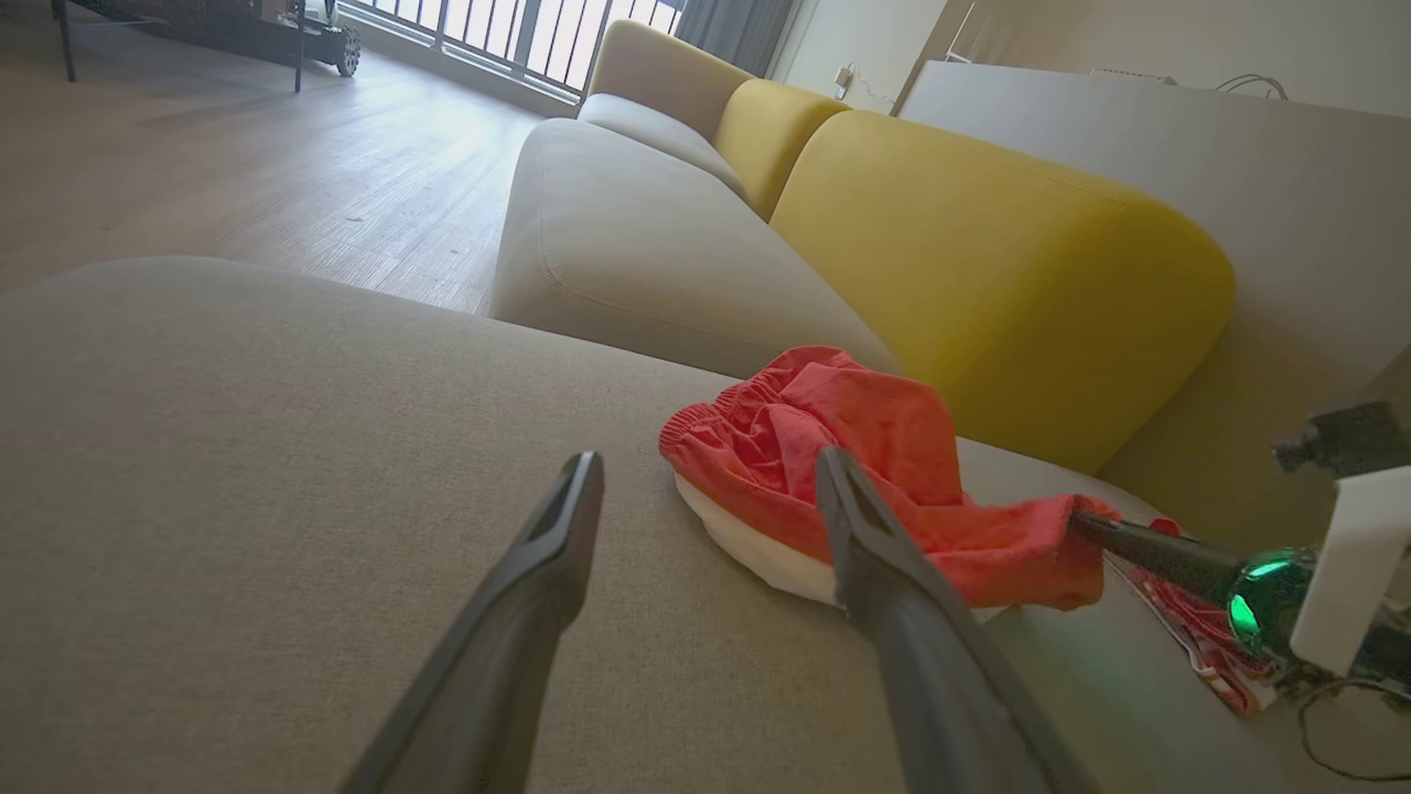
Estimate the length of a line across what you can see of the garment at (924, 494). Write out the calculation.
Physical size ~ 22.5 cm
Opposite edges: (700, 403), (1101, 566)
Apparent size = sqrt((1101 - 700)**2 + (566 - 403)**2) = 433 px
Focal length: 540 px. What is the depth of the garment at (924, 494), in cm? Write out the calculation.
Depth = focal length * physical size / apparent size = 540 * 22.5 / 433 = 28.1 cm
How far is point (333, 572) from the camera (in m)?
0.189
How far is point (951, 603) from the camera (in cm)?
6.9
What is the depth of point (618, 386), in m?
0.361
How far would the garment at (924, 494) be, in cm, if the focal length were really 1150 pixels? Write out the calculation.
Depth = focal length * physical size / apparent size = 1150 * 22.5 / 433 = 59.8 cm
